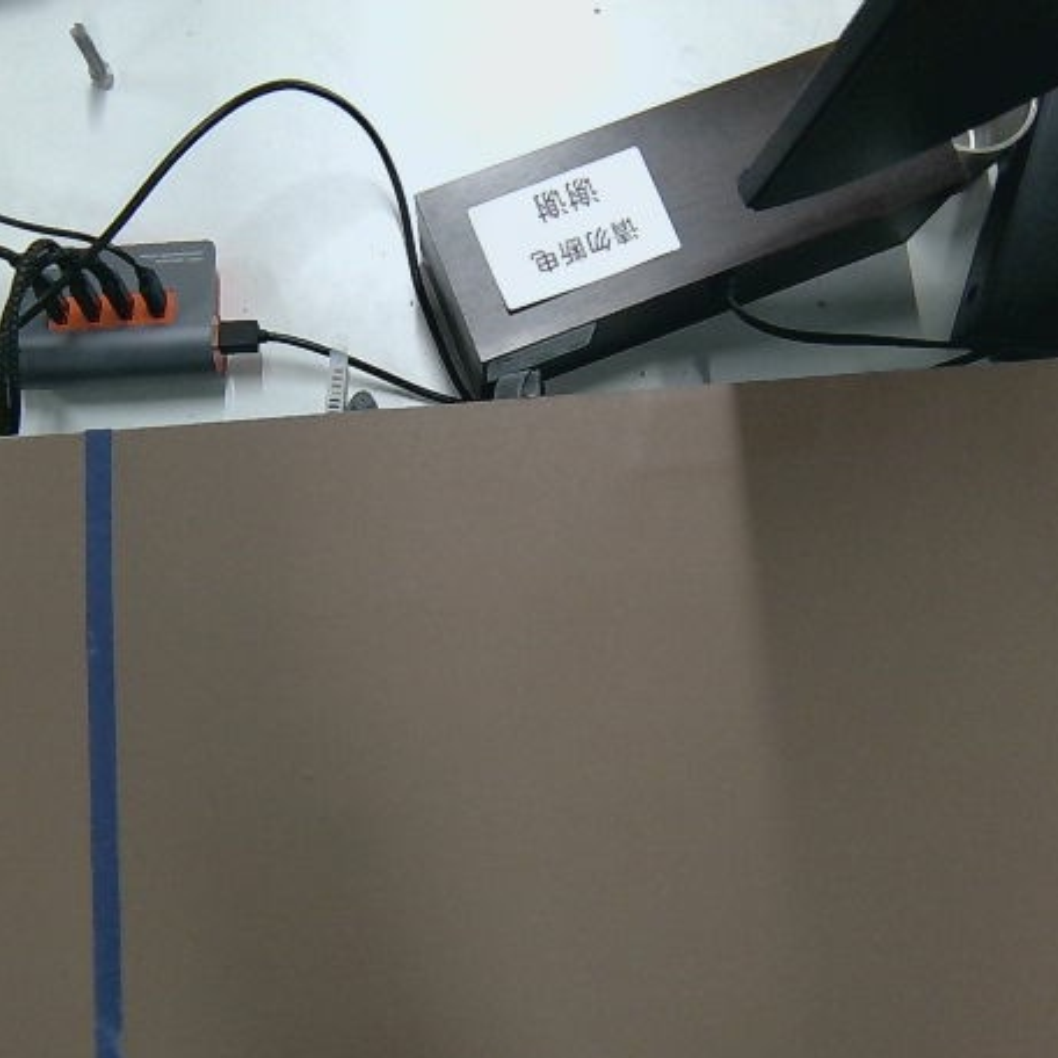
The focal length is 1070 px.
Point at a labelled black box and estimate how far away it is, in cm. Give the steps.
Pixel: (667, 233)
Edge pixels: (654, 110), (725, 304)
Span in pixels = sqrt((725 - 654)^2 + (304 - 110)^2) = 207 px
True span ≈ 9.0 cm
Depth = focal length * true span / span in pixels = 1070 * 9.0 / 207 = 46.5 cm
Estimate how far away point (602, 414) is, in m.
0.416
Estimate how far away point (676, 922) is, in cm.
39.2
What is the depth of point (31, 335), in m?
0.485
